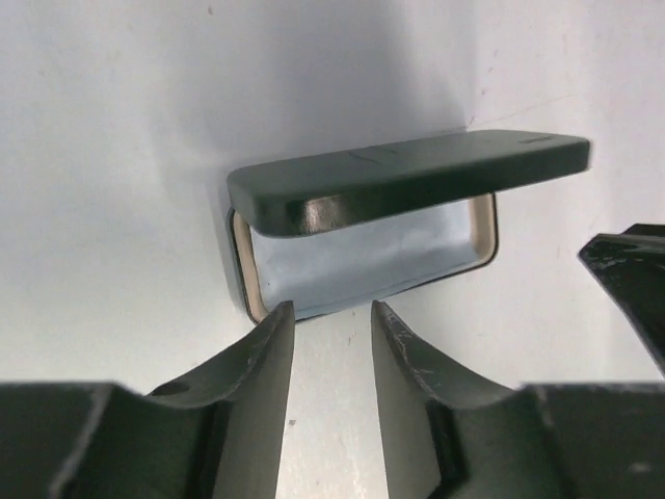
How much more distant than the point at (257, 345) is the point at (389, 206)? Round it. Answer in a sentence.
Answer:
It's 4 centimeters farther away.
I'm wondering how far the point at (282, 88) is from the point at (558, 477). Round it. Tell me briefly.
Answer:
Straight line: 20 centimeters.
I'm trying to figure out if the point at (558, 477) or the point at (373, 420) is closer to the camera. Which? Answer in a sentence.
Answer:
The point at (558, 477) sits closer.
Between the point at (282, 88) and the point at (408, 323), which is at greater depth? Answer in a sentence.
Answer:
The point at (408, 323), it's more distant.
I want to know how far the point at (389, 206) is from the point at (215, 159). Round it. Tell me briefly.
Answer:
9 centimeters or so.
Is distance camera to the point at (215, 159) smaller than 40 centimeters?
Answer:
yep
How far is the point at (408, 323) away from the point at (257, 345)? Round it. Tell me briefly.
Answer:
Around 17 centimeters.
